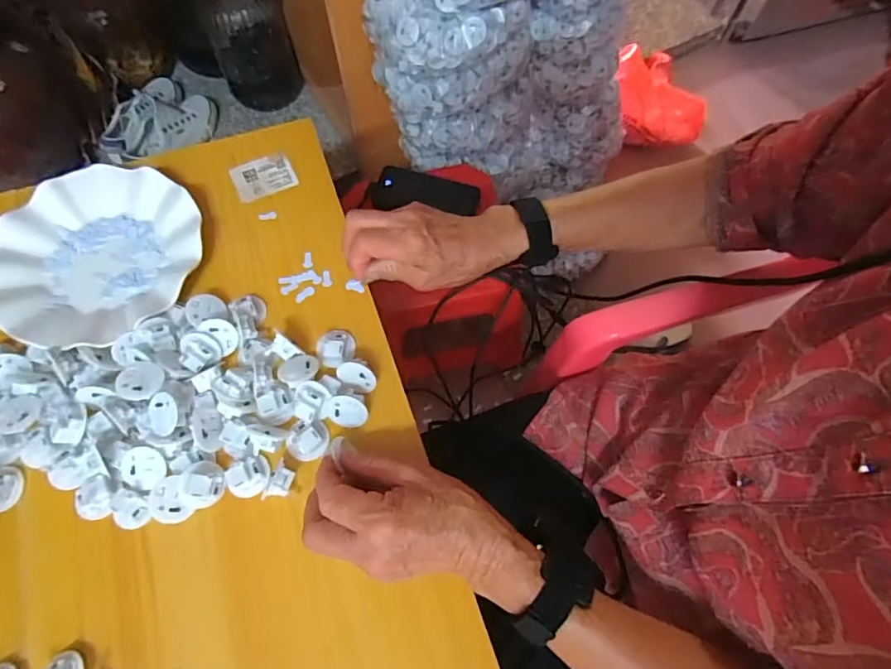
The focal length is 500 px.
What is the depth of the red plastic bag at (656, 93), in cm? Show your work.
Opposite edges: (635, 43), (635, 145)
Actual span ≈ 22.6 cm
Span in the image = 145 - 43 = 102 px
Distance = focal length * actual span / span in the image = 500 * 22.6 / 102 = 110.8 cm
